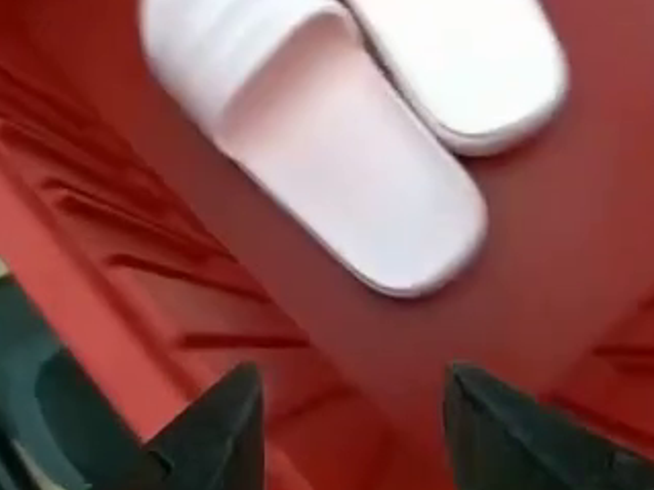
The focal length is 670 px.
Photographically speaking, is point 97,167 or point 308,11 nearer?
point 97,167

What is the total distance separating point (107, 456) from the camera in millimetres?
333

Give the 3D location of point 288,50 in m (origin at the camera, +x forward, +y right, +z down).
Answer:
(0.337, -0.020, -0.098)

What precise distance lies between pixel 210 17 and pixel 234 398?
30.0 centimetres

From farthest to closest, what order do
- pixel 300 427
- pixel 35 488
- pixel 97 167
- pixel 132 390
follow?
pixel 35 488 → pixel 97 167 → pixel 300 427 → pixel 132 390

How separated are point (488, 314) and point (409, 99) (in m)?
0.120

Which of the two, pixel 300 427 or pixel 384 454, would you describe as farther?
pixel 384 454

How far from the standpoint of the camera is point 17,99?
247mm

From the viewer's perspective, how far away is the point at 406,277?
333mm

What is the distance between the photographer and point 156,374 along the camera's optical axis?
0.171 m

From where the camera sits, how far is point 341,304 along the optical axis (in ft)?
1.188

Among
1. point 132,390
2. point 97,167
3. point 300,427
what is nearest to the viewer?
point 132,390

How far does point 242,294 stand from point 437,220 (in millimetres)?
104

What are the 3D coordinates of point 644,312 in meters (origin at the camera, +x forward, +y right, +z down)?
(0.321, 0.150, 0.032)

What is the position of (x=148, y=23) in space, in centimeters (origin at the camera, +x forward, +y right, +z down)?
(38.0, -10.3, -12.7)

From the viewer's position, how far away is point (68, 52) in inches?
16.42

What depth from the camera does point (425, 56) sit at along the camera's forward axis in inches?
13.80

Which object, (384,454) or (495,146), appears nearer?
(384,454)

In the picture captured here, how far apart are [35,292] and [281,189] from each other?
7.47 inches

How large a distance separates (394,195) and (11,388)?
0.243m

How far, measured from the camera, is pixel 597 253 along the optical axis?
0.345 meters

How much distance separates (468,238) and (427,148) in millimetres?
52

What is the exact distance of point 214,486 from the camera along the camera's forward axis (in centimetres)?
6.4
